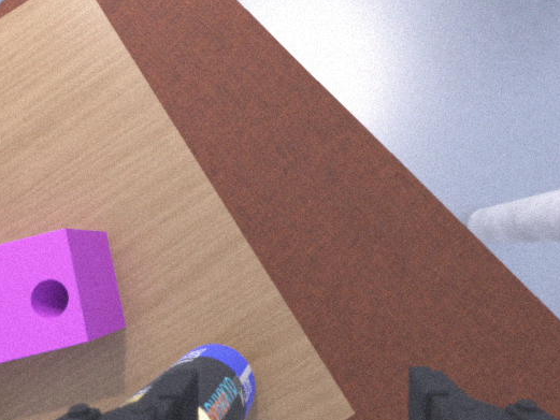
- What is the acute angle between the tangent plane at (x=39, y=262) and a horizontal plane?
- 0 degrees
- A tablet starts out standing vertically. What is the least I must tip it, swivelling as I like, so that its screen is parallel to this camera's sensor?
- 82 degrees
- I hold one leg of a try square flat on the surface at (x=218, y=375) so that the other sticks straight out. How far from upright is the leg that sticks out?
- 90 degrees
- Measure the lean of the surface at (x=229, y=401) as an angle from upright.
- 0 degrees
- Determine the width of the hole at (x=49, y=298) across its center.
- 27 millimeters
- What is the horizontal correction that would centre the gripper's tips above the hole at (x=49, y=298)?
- 184 millimeters
